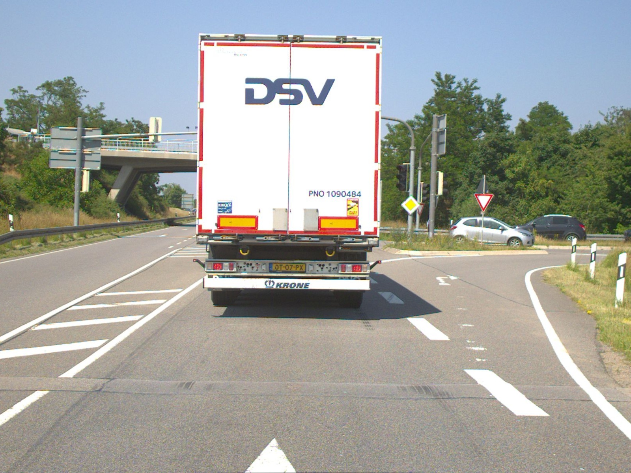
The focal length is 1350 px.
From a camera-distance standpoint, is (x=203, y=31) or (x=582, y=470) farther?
(x=203, y=31)

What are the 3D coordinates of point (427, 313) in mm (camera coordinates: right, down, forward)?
(1696, 1165, 20456)

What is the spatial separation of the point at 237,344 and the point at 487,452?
701 cm

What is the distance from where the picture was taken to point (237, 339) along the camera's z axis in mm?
15904

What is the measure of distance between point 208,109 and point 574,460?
1078cm

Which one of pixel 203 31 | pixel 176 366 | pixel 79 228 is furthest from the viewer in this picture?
pixel 79 228

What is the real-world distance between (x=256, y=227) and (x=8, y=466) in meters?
10.8

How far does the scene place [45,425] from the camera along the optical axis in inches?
371

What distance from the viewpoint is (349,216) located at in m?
18.9

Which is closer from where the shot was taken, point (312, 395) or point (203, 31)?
point (312, 395)

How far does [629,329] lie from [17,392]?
943cm

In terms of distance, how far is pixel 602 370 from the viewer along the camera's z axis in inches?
539

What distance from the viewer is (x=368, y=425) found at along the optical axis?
9756 mm

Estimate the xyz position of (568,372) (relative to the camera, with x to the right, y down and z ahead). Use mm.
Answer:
(2488, 1332, 13296)

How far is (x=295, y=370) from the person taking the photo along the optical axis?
13.0 metres

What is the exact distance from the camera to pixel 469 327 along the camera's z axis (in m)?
18.4

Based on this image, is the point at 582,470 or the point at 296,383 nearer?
the point at 582,470

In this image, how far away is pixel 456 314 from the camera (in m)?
20.8

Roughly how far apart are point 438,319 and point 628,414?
908 centimetres

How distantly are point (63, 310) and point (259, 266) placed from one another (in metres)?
3.22

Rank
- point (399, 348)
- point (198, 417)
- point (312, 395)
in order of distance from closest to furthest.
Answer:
1. point (198, 417)
2. point (312, 395)
3. point (399, 348)

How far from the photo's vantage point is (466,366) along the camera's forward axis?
1362 cm

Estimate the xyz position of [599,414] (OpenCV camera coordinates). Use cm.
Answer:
(221, 137, 1051)
